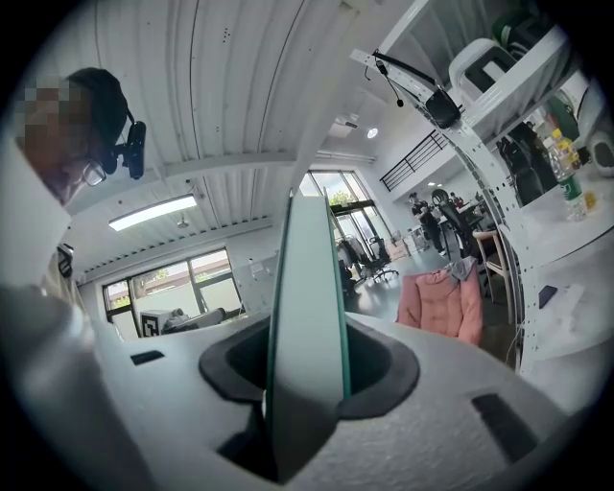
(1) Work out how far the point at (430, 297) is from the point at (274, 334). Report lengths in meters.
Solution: ~1.215 meters
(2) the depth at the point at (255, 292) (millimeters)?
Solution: ~2291 millimeters
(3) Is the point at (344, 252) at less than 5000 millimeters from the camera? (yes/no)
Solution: Yes
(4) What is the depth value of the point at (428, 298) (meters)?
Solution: ~0.837 meters
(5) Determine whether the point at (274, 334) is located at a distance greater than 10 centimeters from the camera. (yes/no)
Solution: No
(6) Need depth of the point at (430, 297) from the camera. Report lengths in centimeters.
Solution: ~82.5 centimeters
